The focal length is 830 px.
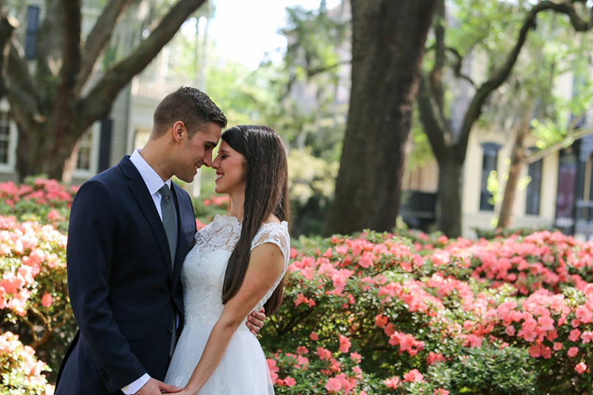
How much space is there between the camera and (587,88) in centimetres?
2675

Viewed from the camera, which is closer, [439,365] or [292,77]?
[439,365]

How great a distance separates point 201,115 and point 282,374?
190cm

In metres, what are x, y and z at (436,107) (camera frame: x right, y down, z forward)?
(2.77, -1.78, 16.21)

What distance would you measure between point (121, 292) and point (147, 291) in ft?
0.34

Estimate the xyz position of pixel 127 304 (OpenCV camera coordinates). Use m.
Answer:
(-0.66, 0.42, 3.22)

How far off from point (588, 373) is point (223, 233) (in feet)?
8.61

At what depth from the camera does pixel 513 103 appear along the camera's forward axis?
23.2 meters

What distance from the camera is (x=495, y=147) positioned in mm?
34150

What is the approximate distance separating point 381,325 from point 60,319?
82.7 inches

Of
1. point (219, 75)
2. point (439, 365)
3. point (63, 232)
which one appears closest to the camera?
point (439, 365)

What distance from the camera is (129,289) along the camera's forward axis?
324 cm

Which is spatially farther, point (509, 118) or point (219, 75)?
point (219, 75)

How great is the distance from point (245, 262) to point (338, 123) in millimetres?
29158

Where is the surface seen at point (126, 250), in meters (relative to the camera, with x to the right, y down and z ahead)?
(-0.66, 0.21, 3.23)

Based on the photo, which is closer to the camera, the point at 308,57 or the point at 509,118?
the point at 308,57

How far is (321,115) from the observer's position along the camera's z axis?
29028 mm

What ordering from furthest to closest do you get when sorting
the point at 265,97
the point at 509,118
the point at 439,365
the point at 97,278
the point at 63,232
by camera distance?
the point at 265,97
the point at 509,118
the point at 63,232
the point at 439,365
the point at 97,278

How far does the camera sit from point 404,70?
925 cm

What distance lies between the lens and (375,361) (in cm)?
533

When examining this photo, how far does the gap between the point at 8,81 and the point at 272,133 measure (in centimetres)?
1137

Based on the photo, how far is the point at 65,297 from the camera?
17.0 feet

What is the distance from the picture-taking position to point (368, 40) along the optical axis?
9.42 m
